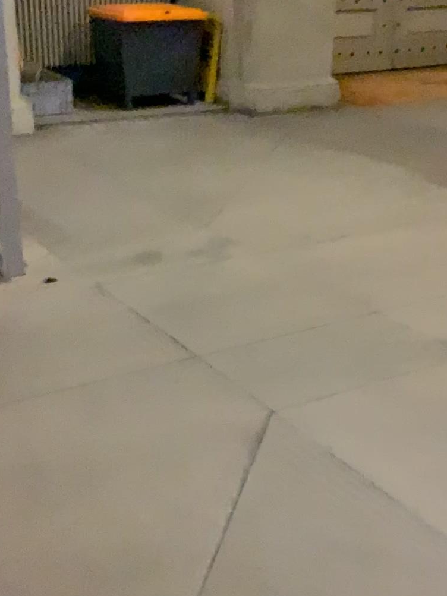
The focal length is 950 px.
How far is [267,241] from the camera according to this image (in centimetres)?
449

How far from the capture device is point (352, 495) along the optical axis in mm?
2509

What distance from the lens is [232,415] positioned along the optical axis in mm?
2910

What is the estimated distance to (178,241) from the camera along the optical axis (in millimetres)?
4464

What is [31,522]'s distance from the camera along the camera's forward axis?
7.78 ft

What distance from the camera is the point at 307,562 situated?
7.35 ft

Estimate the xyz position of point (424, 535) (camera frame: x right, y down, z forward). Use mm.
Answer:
(501, 595, 2344)

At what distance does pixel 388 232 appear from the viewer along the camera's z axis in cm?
465

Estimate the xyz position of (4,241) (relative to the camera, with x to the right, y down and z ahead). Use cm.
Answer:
(-91, -23, 398)

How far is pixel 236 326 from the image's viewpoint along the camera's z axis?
11.7 ft

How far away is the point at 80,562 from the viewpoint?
222 centimetres

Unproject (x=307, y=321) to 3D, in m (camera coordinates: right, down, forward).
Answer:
(0.32, 0.09, 3.62)
